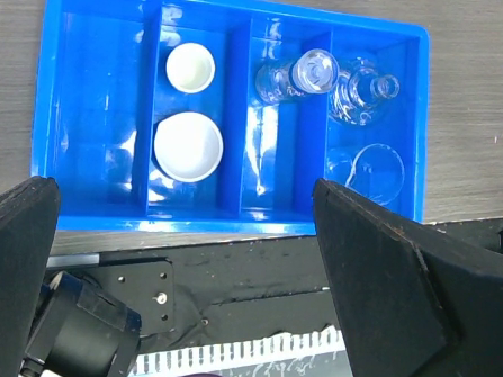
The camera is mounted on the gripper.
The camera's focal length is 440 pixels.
(1) Moving the blue divided tray near (111, 29) toward the small white round dish near (187, 141): is that a move to the left or to the right in this view?
A. right B. left
Solution: A.
(2) Down or up: in the picture, where is the blue divided tray near (111, 29) compared with the small white round dish near (187, 141)?
A. up B. down
Solution: A.
